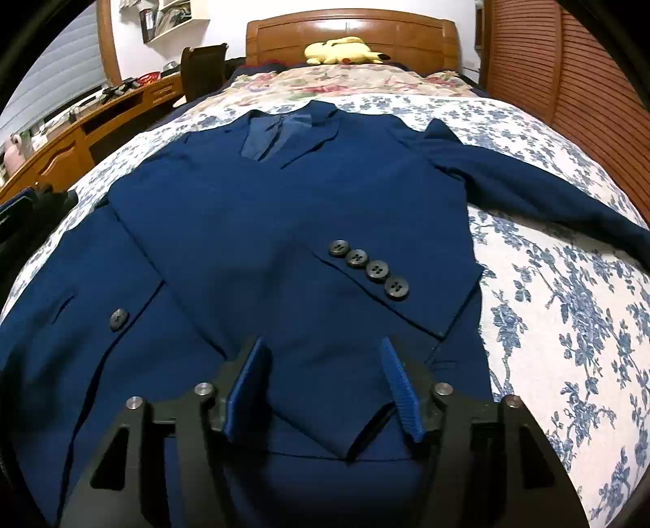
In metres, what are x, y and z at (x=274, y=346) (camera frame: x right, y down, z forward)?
(-0.025, 0.034, 0.127)

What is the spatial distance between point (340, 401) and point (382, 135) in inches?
11.22

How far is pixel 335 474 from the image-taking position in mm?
88

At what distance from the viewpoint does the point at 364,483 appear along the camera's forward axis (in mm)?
84

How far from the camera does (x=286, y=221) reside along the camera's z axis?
0.573 feet

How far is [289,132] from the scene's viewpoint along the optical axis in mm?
293

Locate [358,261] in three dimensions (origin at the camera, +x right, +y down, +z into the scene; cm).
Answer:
(2.0, -1.0, 14.8)

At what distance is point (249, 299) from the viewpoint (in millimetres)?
143

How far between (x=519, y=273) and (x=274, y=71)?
1781 millimetres

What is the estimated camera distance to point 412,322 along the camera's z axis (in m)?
0.129

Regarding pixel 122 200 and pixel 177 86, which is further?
pixel 177 86

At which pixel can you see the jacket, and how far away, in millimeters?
[252,211], 184 millimeters

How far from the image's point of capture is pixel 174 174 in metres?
0.242

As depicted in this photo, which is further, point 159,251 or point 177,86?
point 177,86

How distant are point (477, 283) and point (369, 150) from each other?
0.180 metres

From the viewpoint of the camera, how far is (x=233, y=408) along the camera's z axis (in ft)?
0.233

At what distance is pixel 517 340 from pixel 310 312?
12.5cm

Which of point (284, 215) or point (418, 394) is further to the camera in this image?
point (284, 215)
